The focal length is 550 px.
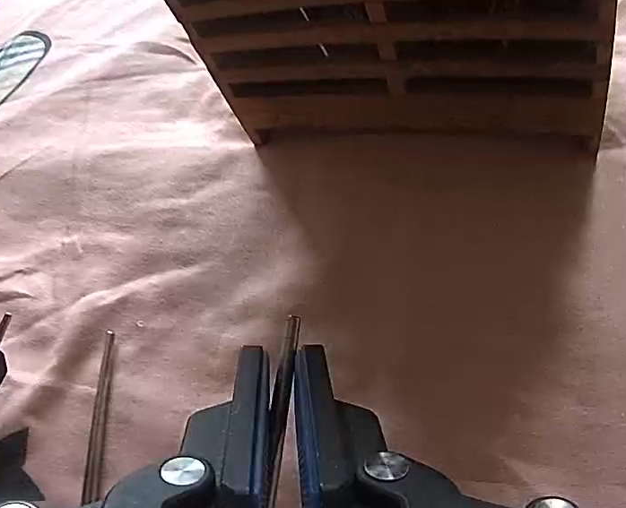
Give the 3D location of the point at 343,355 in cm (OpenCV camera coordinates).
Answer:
(0.9, 3.1, 16.6)

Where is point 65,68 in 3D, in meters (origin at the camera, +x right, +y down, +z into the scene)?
(-0.157, -0.118, 0.313)

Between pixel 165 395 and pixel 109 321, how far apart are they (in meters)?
0.042

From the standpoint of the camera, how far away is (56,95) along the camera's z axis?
296 mm

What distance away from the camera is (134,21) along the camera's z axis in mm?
317

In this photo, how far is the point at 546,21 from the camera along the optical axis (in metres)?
0.140

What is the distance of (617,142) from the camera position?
6.93 inches

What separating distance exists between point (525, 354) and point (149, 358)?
124mm

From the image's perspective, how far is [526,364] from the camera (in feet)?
0.486

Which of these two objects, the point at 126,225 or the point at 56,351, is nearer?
the point at 56,351

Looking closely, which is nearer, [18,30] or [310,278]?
[310,278]

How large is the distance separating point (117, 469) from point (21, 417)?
52 mm

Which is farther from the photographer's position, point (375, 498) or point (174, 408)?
point (174, 408)

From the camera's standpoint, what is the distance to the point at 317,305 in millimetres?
178

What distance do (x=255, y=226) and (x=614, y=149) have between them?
0.136 m

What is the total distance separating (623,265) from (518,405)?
0.056m

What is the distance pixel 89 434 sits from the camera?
0.175 m

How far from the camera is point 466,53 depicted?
16.1cm

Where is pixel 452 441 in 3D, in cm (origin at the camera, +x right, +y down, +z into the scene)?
(3.9, 5.2, 14.3)

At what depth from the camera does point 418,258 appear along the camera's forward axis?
17.7 cm

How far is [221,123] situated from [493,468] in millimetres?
181

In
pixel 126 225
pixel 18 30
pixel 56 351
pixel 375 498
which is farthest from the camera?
pixel 18 30

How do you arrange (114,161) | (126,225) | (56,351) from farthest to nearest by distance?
(114,161) → (126,225) → (56,351)
